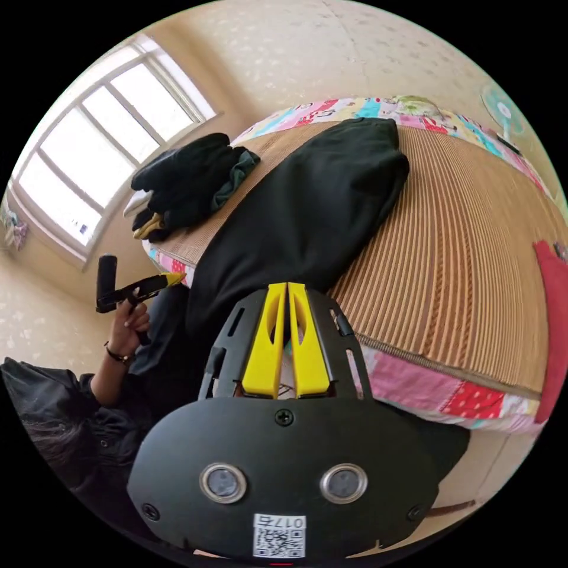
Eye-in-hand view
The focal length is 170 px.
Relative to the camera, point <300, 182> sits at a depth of 290 mm.
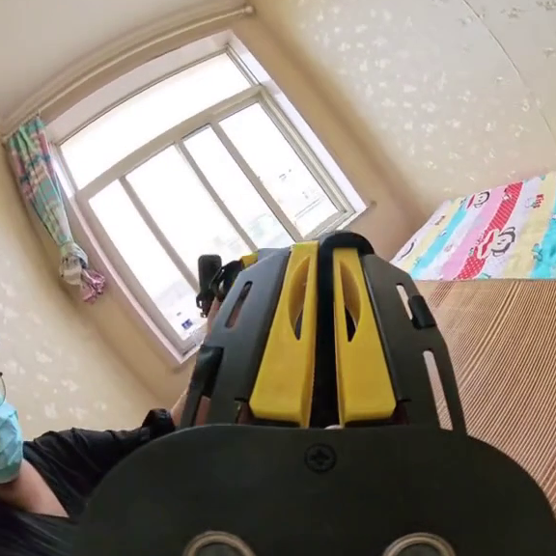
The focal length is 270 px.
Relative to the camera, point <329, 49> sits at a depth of 1416 mm.
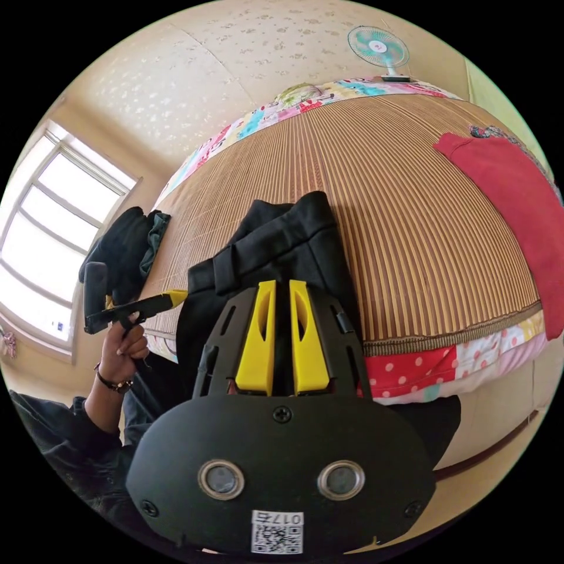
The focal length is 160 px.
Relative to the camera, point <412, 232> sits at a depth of 133 mm.
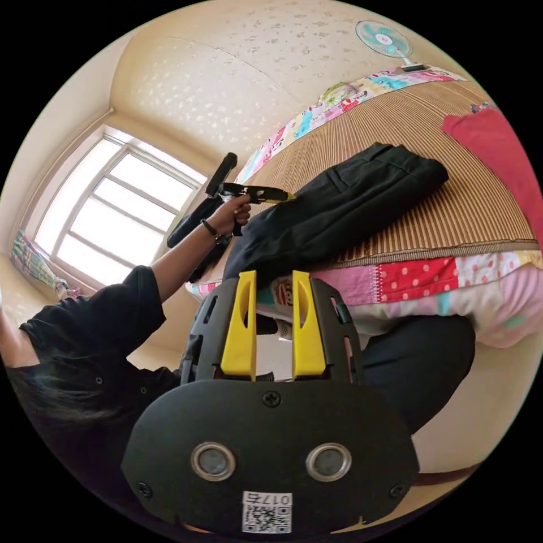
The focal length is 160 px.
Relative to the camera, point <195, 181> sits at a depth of 1617 mm.
